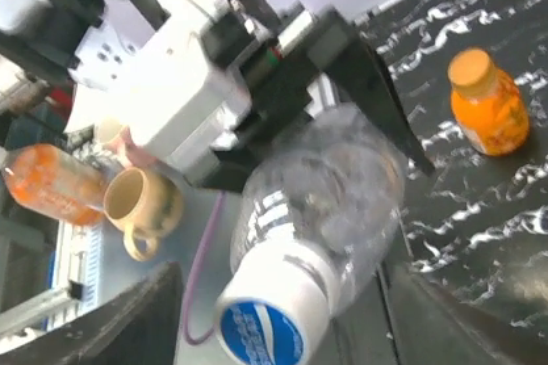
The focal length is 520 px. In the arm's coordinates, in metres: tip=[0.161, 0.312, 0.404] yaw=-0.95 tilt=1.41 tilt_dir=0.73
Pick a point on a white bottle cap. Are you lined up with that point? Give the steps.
White bottle cap: at (277, 303)
Where the gripper would land, going straight down: (286, 270)
Gap right in the picture ≈ 0.005 m
Gap up in the picture ≈ -0.015 m
Picture right, in the arm's axes = (cos(yaw), sin(yaw)) = (cos(-0.95), sin(-0.95)) = (0.582, -0.813)
Picture up, in the arm's axes = (-sin(yaw), cos(yaw)) = (0.813, 0.582)
Move = gap right × picture right + gap up × picture up = 0.005 × (0.582, -0.813) + (-0.015) × (0.813, 0.582) = (-0.009, -0.013) m
Goal = tip + move = (0.161, 0.312) + (-0.009, -0.013) = (0.152, 0.299) m
Distance to move = √((-0.009)² + (-0.013)²) = 0.016 m
Lined up (within 0.02 m)? 0.016 < 0.02, so yes
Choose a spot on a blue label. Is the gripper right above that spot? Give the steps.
Blue label: at (259, 335)
Where the gripper would land, going straight down: (286, 270)
Gap right in the picture ≈ -0.005 m
Gap up in the picture ≈ -0.020 m
Picture right, in the arm's axes = (cos(yaw), sin(yaw)) = (cos(-0.95), sin(-0.95)) = (0.582, -0.813)
Picture up, in the arm's axes = (-sin(yaw), cos(yaw)) = (0.813, 0.582)
Move = gap right × picture right + gap up × picture up = -0.005 × (0.582, -0.813) + (-0.020) × (0.813, 0.582) = (-0.019, -0.008) m
Goal = tip + move = (0.161, 0.312) + (-0.019, -0.008) = (0.142, 0.304) m
Distance to move = √((-0.019)² + (-0.008)²) = 0.021 m
Lined up (within 0.02 m)? 0.021 ≥ 0.02, so no
